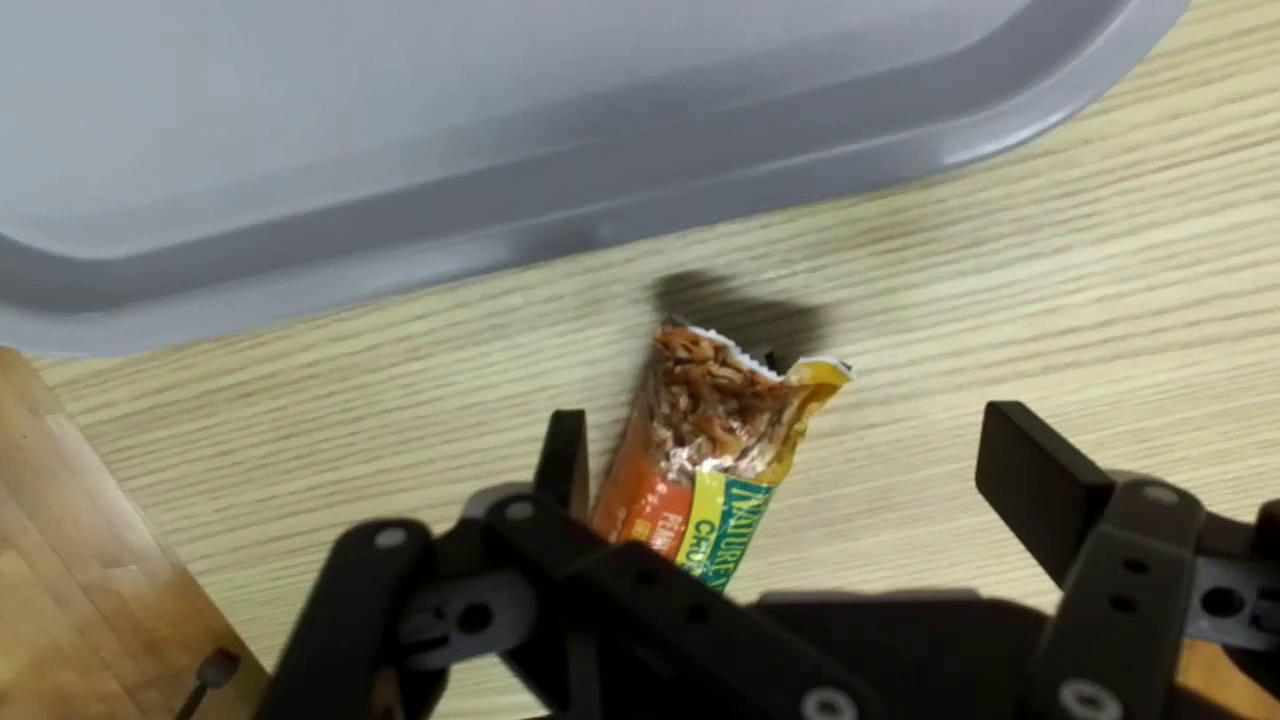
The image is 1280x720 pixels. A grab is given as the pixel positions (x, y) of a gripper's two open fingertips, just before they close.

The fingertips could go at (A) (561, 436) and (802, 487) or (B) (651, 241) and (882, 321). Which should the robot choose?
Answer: A

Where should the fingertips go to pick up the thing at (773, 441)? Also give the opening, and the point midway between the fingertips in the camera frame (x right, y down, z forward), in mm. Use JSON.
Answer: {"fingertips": [[593, 387], [806, 452]], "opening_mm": 61, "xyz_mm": [16, 15, 195]}

